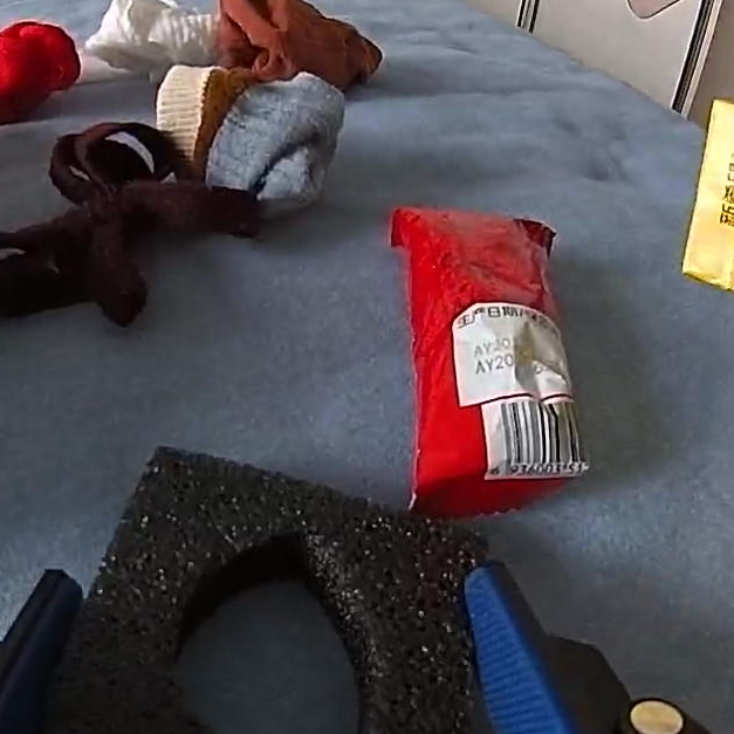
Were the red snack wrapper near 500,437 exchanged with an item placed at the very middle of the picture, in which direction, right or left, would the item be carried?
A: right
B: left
A

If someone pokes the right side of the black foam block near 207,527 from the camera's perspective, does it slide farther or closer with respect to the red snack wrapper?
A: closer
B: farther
B

